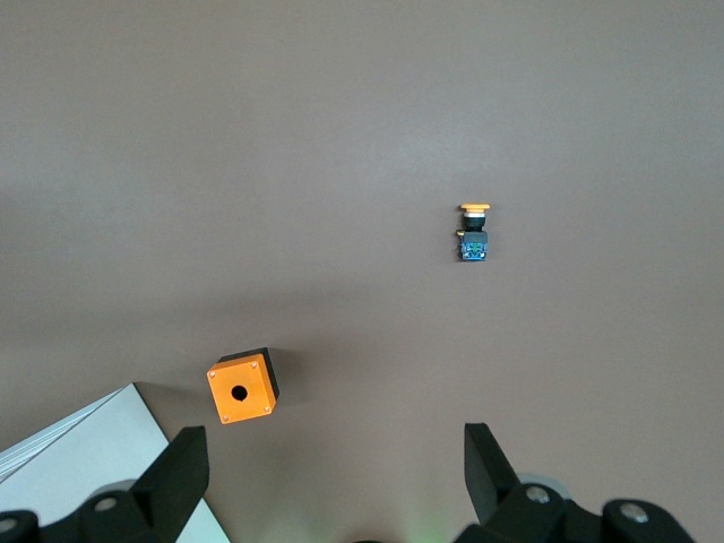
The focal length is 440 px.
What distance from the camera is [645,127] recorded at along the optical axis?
60.1cm

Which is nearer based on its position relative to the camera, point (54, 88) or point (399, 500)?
point (54, 88)

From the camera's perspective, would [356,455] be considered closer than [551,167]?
No

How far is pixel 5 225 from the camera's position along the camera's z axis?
0.62 m

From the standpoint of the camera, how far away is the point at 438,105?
59.7 cm

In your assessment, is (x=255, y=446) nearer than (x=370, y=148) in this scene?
No

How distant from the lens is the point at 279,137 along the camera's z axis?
1.981 ft

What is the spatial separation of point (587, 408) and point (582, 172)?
355mm

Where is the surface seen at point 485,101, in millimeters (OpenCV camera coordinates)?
(166, -235, 596)

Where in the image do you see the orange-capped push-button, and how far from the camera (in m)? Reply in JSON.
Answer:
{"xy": [475, 231], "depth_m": 0.596}

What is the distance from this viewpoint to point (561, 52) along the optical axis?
0.59m

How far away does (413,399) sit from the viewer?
660mm

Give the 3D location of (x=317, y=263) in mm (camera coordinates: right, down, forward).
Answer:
(-68, -15, 630)

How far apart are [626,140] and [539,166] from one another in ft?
0.41

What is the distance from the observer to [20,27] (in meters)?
0.58

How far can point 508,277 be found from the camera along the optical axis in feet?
2.08

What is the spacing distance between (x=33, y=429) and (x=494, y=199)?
30.33 inches

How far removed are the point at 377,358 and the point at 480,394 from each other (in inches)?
6.53
